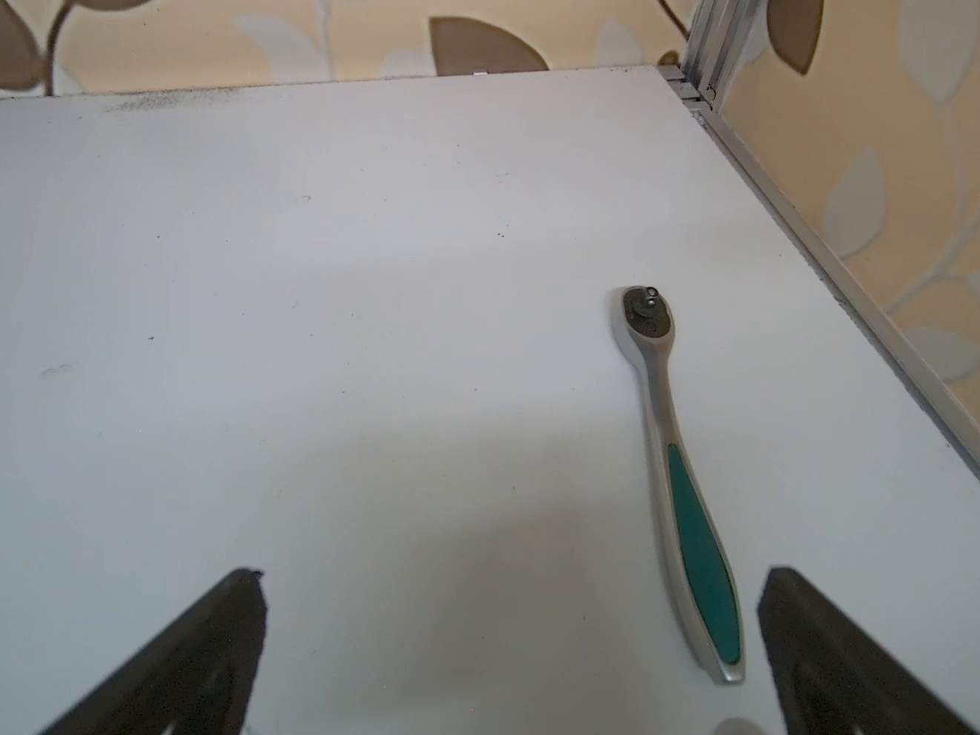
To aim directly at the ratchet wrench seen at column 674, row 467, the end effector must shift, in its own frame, down.
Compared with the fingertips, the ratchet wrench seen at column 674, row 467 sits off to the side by 7 centimeters to the right.
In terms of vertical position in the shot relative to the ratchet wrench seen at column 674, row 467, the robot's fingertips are further down.
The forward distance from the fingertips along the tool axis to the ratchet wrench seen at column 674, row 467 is 11 centimeters.
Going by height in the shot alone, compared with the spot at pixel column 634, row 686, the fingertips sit higher.
